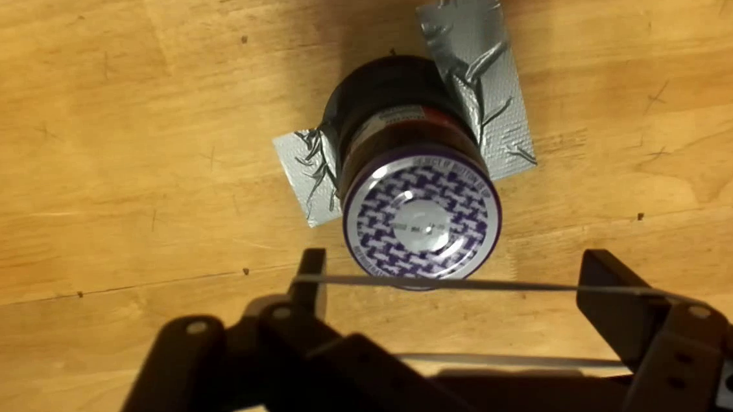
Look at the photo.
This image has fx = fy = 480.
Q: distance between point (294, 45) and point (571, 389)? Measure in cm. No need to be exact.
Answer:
About 25 centimeters.
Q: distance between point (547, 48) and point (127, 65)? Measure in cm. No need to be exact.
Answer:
About 26 centimeters.
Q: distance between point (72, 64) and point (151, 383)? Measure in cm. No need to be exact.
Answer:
About 28 centimeters.
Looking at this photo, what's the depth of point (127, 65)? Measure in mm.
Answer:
About 294 millimeters.
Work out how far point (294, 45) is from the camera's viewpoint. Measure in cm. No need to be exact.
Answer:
About 29 centimeters.
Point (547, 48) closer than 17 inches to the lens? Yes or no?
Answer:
Yes.
